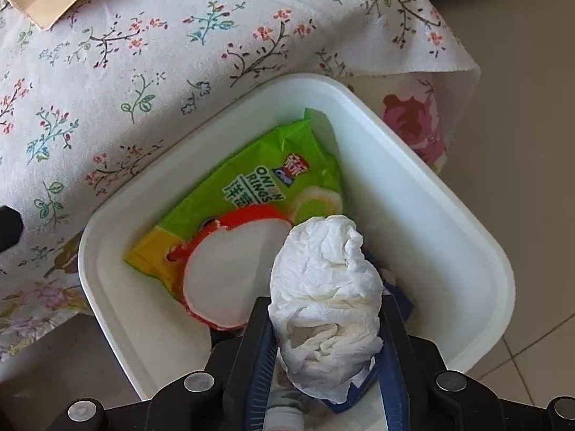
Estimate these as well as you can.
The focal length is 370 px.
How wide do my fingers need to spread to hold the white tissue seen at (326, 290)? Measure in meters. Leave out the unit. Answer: 0.033
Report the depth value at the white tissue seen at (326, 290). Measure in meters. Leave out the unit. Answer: 0.109
